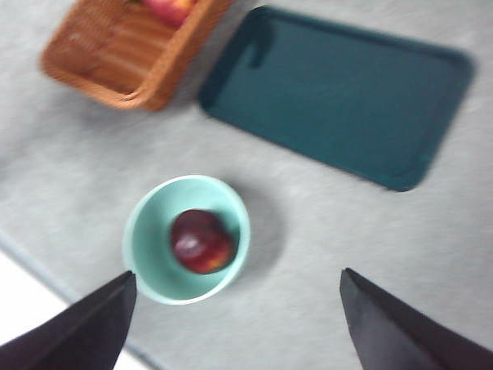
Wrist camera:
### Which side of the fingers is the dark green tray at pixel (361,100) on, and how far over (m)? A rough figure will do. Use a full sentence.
Measured sideways from the fingers, the position of the dark green tray at pixel (361,100) is 0.13 metres to the right.

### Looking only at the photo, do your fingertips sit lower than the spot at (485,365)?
No.

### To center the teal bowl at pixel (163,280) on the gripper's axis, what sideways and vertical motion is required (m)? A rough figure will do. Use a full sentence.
The in-plane displacement from the gripper axis to the teal bowl at pixel (163,280) amounts to 0.07 metres to the left and 0.13 metres down.

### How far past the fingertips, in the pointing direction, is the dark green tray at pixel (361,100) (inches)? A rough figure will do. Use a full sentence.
Along where the gripper points, the separation between its tips and the dark green tray at pixel (361,100) is 11 inches.

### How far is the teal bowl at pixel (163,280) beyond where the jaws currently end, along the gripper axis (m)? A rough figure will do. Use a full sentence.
Only counting the approach direction, the teal bowl at pixel (163,280) is forward of the fingertip plane by 0.18 metres.

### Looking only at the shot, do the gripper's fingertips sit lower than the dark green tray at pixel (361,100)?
Yes.

